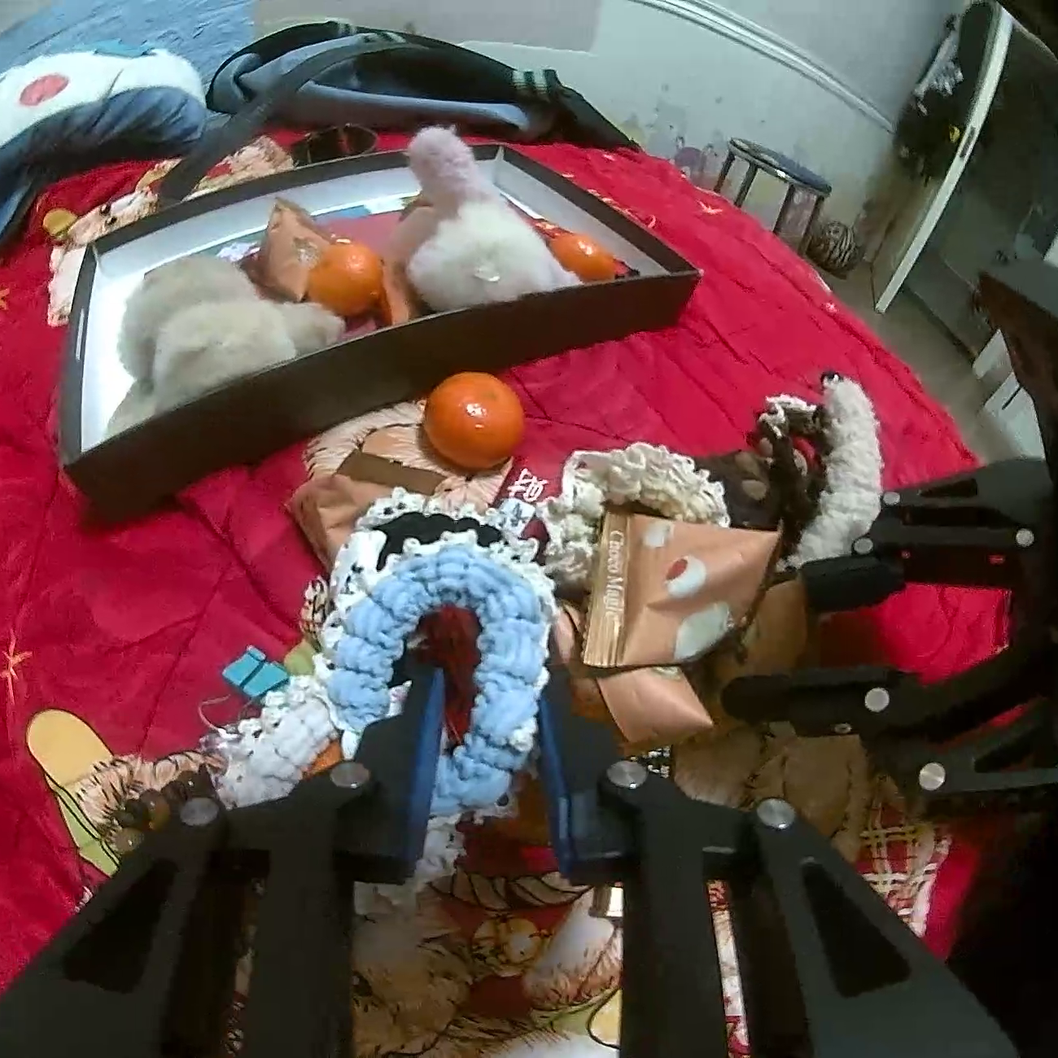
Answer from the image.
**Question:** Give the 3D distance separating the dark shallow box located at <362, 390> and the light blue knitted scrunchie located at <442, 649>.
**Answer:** 106 mm

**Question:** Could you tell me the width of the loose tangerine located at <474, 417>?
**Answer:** 36 mm

